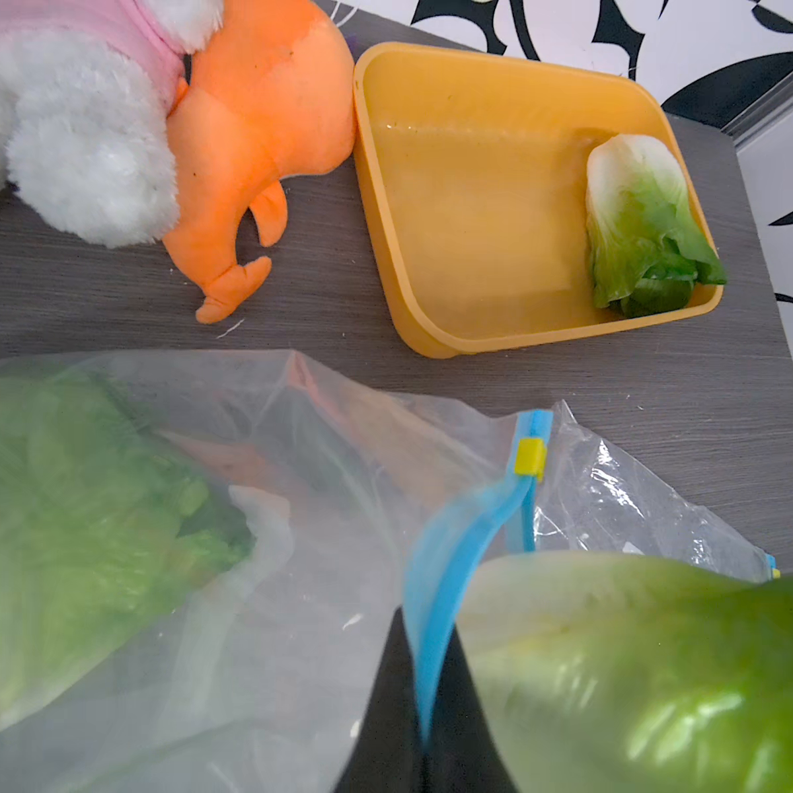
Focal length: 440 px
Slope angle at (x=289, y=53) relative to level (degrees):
21
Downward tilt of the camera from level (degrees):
66
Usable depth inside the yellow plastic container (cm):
6.3
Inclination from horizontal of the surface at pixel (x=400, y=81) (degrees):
81
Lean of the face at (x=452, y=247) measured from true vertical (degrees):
88
